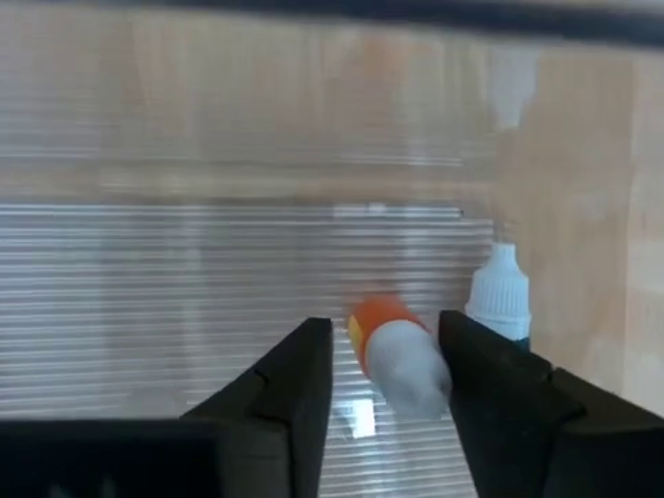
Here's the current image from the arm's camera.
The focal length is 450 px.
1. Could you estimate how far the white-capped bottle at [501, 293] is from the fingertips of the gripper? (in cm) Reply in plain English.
Right now, the white-capped bottle at [501, 293] is 3.6 centimeters from the gripper tips.
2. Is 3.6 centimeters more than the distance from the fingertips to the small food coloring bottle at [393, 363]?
Yes
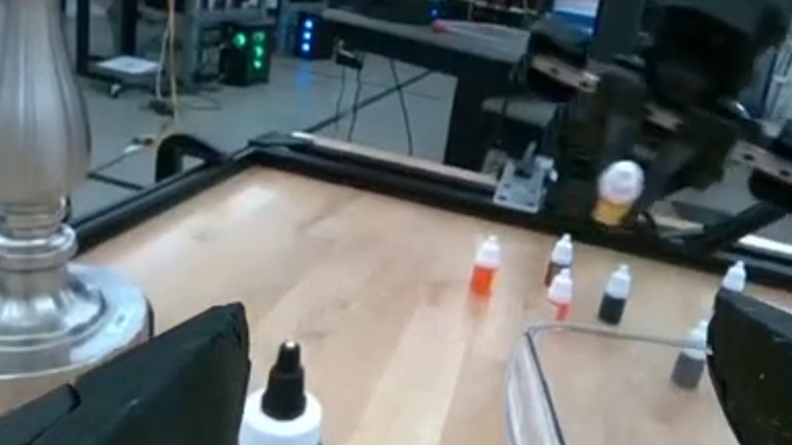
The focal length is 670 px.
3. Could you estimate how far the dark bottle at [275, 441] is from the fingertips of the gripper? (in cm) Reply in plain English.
Right now, the dark bottle at [275, 441] is 13.9 centimeters from the gripper tips.
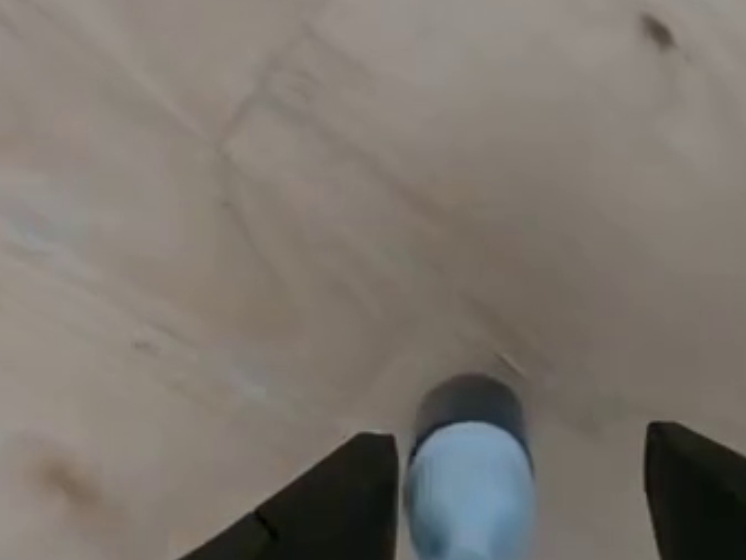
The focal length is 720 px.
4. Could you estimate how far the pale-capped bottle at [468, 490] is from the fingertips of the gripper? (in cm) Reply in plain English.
Right now, the pale-capped bottle at [468, 490] is 2.0 centimeters from the gripper tips.
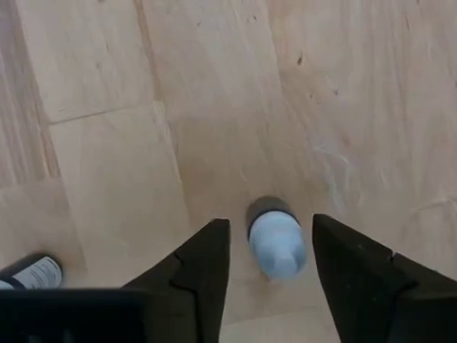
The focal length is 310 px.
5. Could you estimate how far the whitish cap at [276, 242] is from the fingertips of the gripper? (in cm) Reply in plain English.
Right now, the whitish cap at [276, 242] is 1.9 centimeters from the gripper tips.
